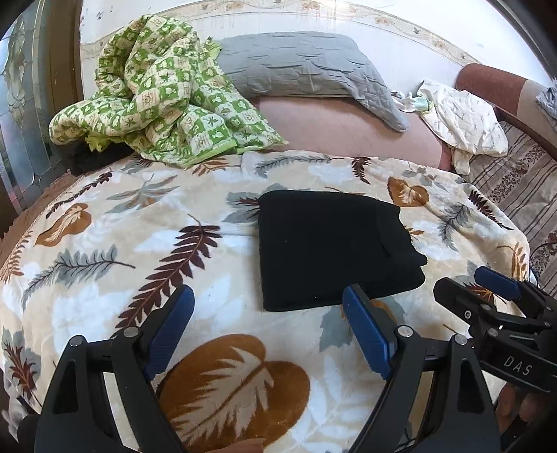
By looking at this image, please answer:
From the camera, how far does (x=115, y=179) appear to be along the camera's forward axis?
0.395 meters

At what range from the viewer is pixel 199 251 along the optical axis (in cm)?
26.2

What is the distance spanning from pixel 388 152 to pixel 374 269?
516 mm

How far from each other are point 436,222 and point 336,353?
34.8 cm

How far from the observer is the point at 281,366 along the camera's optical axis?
163 mm

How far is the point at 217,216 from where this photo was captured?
321 millimetres

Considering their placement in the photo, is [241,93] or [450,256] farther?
[241,93]

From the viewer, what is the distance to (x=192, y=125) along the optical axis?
0.421 metres

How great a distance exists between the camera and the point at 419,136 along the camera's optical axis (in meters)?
0.552

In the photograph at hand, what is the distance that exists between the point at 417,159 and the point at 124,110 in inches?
32.60

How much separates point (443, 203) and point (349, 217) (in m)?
0.331

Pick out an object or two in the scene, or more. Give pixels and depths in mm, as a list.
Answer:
- cream leaf-print blanket (172,215): 301 mm

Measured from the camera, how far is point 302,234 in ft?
0.774

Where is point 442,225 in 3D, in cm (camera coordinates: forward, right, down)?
(35.2, 33.5, -0.2)

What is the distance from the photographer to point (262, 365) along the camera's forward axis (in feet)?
0.534

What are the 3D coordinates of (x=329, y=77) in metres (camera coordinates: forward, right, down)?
(0.455, 0.136, -0.381)

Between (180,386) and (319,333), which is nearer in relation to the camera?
(180,386)

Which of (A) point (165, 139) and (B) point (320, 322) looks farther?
(A) point (165, 139)
